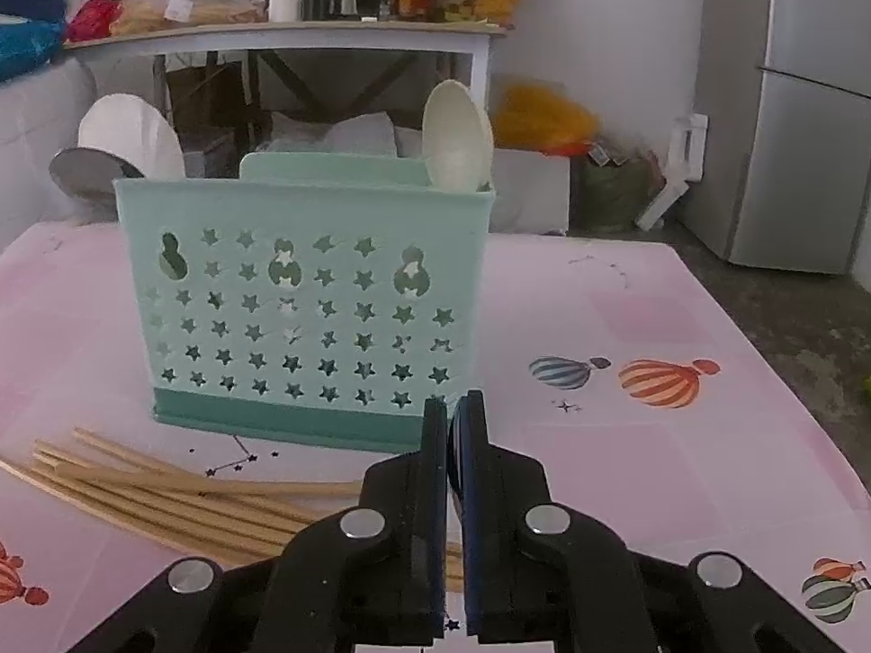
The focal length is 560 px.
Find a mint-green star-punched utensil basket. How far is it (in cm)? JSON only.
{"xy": [311, 306], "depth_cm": 25.3}
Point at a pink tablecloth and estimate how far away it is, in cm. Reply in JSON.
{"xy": [635, 496], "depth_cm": 26.1}
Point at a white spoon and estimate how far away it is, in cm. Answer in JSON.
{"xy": [458, 138], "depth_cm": 25.0}
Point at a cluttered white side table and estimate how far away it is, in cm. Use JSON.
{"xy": [293, 31], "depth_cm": 101.7}
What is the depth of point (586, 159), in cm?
201.0
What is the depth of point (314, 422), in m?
0.28
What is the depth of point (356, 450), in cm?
28.3
